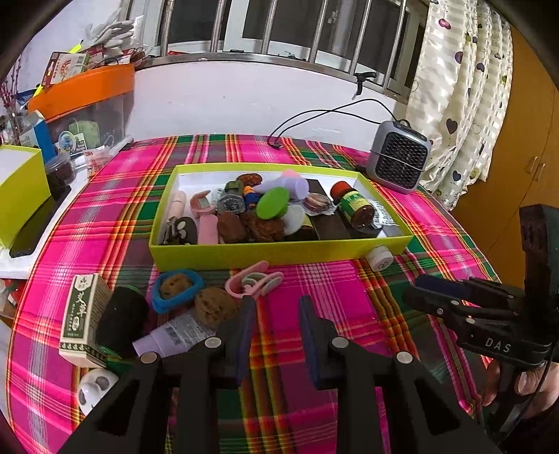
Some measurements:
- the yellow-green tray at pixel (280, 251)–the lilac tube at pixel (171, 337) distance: 11.2 centimetres
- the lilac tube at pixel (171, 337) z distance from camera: 12.0 centimetres
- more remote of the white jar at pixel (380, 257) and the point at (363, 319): the white jar at pixel (380, 257)
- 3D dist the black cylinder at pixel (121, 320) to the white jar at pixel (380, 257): 23.2 centimetres
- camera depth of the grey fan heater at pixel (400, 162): 33.9 centimetres
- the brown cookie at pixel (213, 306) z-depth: 13.5 centimetres
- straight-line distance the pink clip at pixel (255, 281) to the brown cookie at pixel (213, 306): 4.4 centimetres
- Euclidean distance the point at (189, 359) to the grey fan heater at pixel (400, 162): 43.2 centimetres
